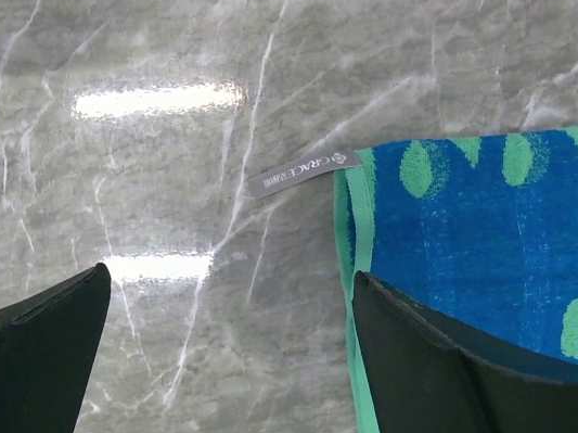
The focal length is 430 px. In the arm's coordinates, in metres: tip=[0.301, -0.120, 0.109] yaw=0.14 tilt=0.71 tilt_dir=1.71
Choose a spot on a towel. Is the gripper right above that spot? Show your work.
Towel: at (478, 225)
Going straight down, the gripper lands at: (237, 230)
Error right in the picture ≈ 0.134 m
Error up in the picture ≈ 0.006 m
Picture right, in the arm's axes = (cos(yaw), sin(yaw)) = (cos(0.14), sin(0.14)) = (0.990, 0.140)
Picture up, in the arm's axes = (-sin(yaw), cos(yaw)) = (-0.140, 0.990)
Move = error right · picture right + error up · picture up = 0.134 · (0.990, 0.140) + 0.006 · (-0.140, 0.990) = (0.132, 0.025) m
Target = tip + move = (0.301, -0.120) + (0.132, 0.025) = (0.433, -0.095) m
Length of the move = √(0.132² + 0.025²) = 0.134 m
Lined up (within 0.02 m)? 0.134 ≥ 0.02, so no
